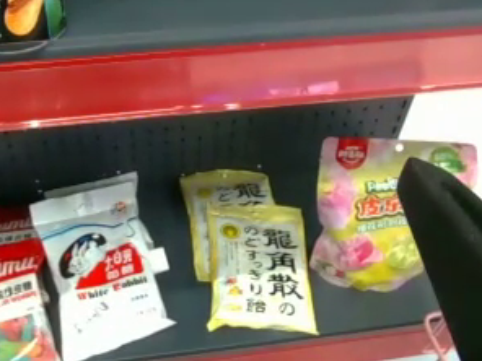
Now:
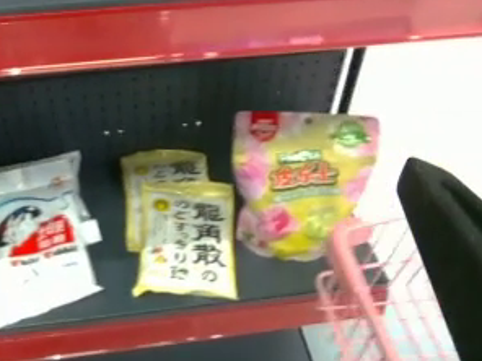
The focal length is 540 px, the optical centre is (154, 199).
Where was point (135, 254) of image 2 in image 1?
[206, 284]
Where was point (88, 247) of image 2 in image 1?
[157, 278]
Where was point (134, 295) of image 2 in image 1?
[209, 329]
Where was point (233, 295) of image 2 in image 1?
[313, 329]
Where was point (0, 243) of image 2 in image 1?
[66, 273]
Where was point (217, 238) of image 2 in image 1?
[292, 267]
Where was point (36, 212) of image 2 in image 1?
[101, 240]
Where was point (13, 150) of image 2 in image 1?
[69, 171]
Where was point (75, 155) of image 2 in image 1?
[133, 176]
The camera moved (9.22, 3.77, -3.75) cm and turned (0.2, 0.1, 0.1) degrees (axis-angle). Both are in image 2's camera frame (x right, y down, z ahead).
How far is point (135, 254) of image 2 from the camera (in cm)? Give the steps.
Match in image 1: (206, 284)
Lens distortion: small
Without the rotation = (206, 284) rotated by (-0.2, -0.1, -0.1) degrees = (205, 286)
Disparity in x = 205 - 135 = 70 px
Pixels from centre = 205 - 154 = 51 px
Depth = (focal length * move right - pixels from centre * move ahead) / disparity = (540 * 9.22 - 51 * (-3.75)) / 70 = (4978.8 - (-191.25)) / 70 = 5170.05 / 70 = 73.9 cm
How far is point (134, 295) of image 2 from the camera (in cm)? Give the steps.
Match in image 1: (209, 329)
Lens distortion: small
Without the rotation = (209, 329) rotated by (-0.2, -0.1, -0.1) degrees = (208, 331)
Disparity in x = 208 - 134 = 74 px
Pixels from centre = 208 - 154 = 54 px
Depth = (focal length * move right - pixels from centre * move ahead) / disparity = (540 * 9.22 - 54 * (-3.75)) / 74 = (4978.8 - (-202.5)) / 74 = 5181.3 / 74 = 70.0 cm
